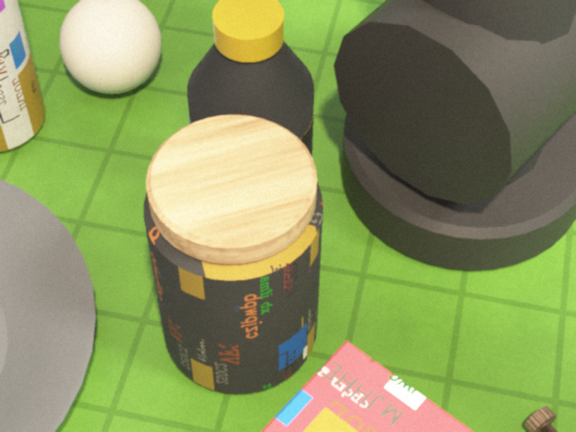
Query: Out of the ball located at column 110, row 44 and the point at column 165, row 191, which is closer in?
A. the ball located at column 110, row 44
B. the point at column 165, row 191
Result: B
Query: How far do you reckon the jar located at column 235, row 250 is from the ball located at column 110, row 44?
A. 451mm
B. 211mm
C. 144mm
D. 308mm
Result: B
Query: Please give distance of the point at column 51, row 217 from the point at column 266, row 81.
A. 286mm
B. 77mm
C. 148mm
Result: C
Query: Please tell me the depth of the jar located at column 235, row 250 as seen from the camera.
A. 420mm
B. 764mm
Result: A
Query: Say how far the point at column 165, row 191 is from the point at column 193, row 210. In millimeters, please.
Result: 15mm.
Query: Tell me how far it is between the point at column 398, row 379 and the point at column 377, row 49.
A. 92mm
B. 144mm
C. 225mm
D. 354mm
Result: C
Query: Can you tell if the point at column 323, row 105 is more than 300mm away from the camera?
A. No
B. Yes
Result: B
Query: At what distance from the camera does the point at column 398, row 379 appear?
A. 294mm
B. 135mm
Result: A
